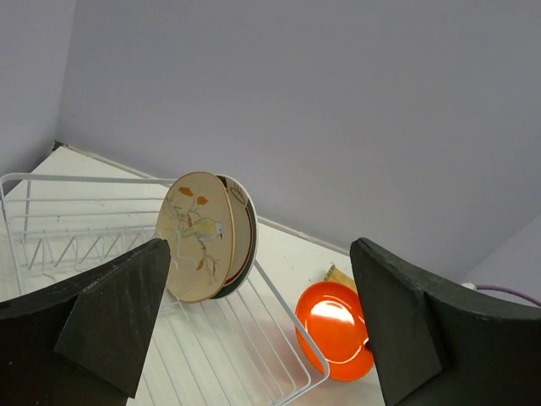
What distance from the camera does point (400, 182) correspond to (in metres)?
0.813

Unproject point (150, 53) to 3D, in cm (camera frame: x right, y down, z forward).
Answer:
(-23.1, -29.1, 62.0)

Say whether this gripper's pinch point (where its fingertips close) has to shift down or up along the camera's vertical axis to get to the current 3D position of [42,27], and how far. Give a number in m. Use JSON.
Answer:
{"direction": "up", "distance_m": 0.292}

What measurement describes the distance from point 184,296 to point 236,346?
11.3 centimetres

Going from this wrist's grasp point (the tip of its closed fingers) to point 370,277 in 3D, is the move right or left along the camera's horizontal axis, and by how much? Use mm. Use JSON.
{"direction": "right", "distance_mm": 42}

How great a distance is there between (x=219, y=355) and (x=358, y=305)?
9.68 inches

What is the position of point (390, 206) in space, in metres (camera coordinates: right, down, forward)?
(0.304, -0.003, 0.857)

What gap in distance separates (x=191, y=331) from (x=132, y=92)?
0.477 meters

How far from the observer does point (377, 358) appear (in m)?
0.118

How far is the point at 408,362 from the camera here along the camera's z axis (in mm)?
90

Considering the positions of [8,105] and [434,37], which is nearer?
[8,105]

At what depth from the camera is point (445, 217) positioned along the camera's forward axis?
88.8 cm

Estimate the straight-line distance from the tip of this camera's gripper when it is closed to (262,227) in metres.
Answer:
0.663

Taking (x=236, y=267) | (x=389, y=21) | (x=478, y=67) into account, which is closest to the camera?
(x=236, y=267)

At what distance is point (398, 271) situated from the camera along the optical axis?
0.099 meters

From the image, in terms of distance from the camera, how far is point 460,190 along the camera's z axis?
83.6 cm

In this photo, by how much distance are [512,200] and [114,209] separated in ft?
3.154

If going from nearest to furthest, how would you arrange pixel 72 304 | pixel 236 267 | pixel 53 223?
pixel 72 304
pixel 236 267
pixel 53 223

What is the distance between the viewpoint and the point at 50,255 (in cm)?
48.3

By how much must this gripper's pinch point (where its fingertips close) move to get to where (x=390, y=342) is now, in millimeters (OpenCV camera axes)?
(43, 27, -45)

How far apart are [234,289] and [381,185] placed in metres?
0.502

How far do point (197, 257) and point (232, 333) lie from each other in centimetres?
13.9

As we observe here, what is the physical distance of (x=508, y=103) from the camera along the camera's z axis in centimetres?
70.3

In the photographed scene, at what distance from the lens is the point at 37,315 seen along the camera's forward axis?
0.220 feet

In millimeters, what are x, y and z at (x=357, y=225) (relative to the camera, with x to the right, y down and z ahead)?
(229, 47, 890)

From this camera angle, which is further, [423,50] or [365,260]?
[423,50]

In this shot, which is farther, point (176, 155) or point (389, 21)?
point (176, 155)
